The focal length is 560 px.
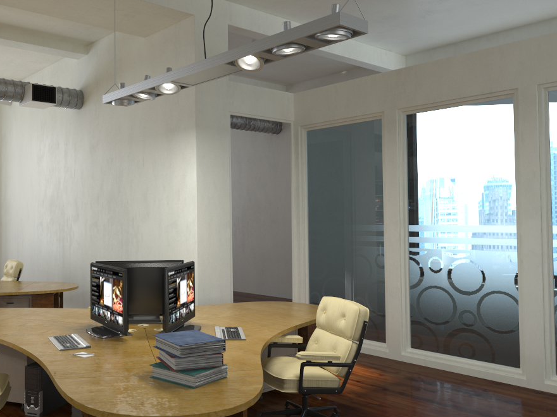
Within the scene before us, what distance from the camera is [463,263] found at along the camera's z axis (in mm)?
6514

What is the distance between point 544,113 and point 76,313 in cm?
496

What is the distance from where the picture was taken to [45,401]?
455 centimetres

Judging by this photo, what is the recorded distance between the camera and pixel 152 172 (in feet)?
23.8

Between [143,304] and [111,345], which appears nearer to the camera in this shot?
[111,345]

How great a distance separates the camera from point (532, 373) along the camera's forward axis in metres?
5.99

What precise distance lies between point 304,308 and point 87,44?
17.8ft

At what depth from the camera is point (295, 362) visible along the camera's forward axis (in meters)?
4.59

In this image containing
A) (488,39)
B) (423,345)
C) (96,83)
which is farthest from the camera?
(488,39)

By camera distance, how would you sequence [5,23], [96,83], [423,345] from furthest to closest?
[96,83] → [5,23] → [423,345]

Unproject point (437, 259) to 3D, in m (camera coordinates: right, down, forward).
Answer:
(1.73, 0.57, 6.71)

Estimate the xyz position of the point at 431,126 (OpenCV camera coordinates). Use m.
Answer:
(1.69, -0.93, 6.75)

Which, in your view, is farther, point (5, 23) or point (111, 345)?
point (5, 23)

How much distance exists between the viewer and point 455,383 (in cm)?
607

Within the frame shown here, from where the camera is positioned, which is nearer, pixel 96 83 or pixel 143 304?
pixel 143 304

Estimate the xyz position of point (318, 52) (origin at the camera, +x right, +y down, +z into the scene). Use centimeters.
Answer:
(58, -233, 857)

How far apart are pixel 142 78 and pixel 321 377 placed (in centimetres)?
485

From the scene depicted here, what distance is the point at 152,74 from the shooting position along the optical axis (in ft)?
23.8

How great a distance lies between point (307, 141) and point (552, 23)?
385 cm

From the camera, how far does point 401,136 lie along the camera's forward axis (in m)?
6.93

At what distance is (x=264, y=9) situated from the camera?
294 inches

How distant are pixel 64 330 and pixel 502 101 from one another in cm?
488

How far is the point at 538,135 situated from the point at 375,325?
2.80 m
